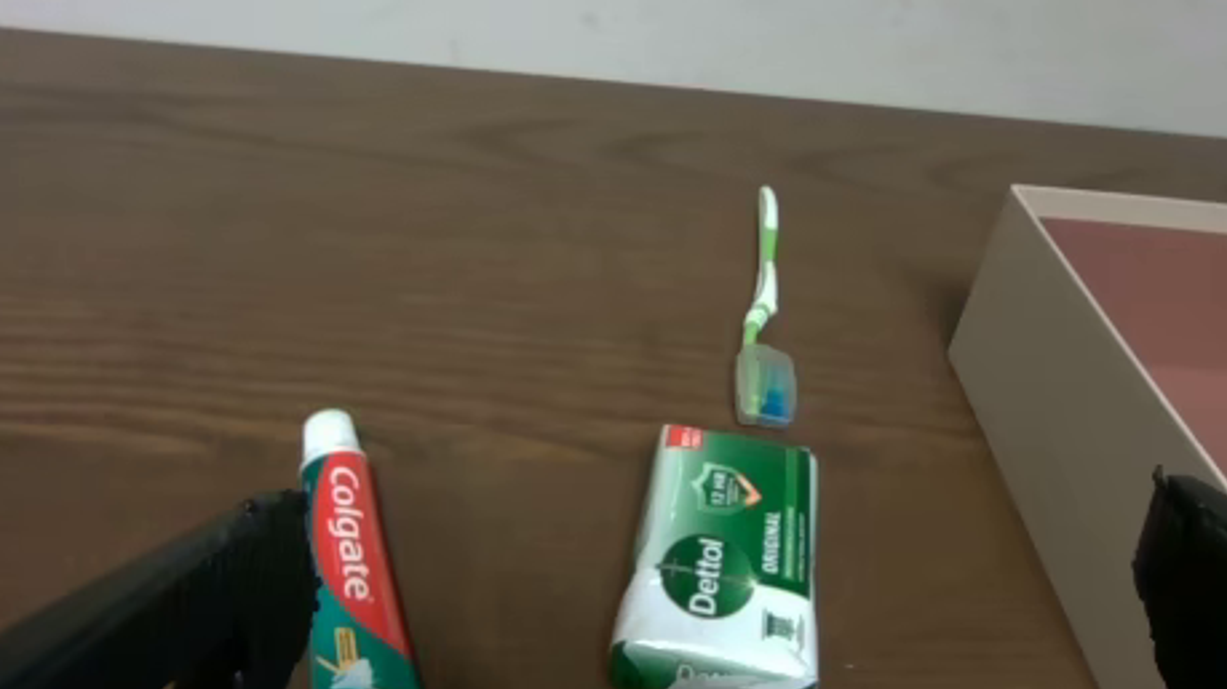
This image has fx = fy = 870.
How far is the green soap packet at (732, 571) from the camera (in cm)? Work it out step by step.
Real span: about 5.4 cm
Edges: (634, 555), (814, 585)
Span in the image = sqrt((814 - 634)^2 + (585 - 555)^2) = 182 px
Depth = focal length * real span / span in the image = 870 * 5.4 / 182 = 25.8 cm
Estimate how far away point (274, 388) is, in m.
0.328
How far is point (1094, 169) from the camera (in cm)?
60.7
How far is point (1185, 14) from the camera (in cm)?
63.2
